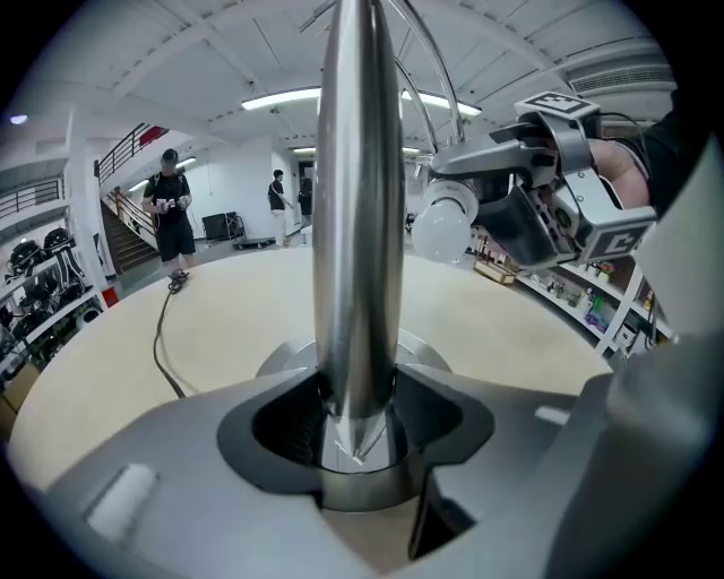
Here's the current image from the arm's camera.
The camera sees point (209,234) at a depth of 3.41m.
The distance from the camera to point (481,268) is 2.42m.
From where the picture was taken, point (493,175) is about 0.10m away.
